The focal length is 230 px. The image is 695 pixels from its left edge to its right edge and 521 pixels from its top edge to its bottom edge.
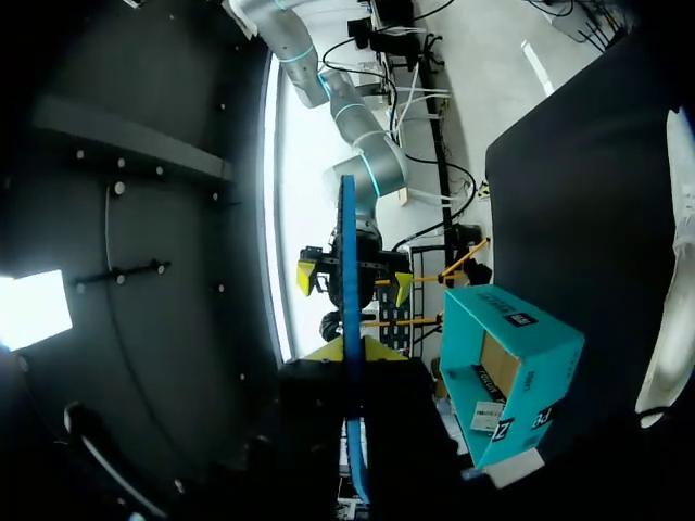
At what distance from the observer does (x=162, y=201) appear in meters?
1.809

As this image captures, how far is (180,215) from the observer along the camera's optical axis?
2149 mm

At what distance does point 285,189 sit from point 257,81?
6.586 feet

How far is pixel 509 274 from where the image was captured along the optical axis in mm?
490

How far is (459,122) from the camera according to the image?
2167 mm

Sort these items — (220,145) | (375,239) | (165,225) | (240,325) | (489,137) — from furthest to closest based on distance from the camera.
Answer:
(240,325), (220,145), (165,225), (489,137), (375,239)

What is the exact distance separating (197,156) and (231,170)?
0.784m

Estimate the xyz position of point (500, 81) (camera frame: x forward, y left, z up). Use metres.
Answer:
(1.158, -1.154, 1.368)

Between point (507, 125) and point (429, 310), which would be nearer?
point (507, 125)

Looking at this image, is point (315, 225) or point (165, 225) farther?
point (315, 225)

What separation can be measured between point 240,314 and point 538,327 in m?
3.598

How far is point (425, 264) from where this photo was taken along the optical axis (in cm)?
306.8

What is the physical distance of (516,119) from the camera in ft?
3.772

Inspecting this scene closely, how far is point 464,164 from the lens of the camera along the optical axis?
2321 millimetres

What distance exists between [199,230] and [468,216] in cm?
339.6

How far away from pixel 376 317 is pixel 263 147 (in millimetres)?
2735

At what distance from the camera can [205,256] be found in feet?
8.636

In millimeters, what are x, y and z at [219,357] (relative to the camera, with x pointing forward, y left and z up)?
(2665, 1996, -1545)

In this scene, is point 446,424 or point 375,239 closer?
point 375,239

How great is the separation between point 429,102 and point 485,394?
3.750m

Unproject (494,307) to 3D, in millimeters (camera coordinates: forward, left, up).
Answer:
(417, -299, -119)

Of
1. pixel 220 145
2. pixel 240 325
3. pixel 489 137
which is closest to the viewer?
pixel 489 137

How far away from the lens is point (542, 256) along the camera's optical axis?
35.0 cm
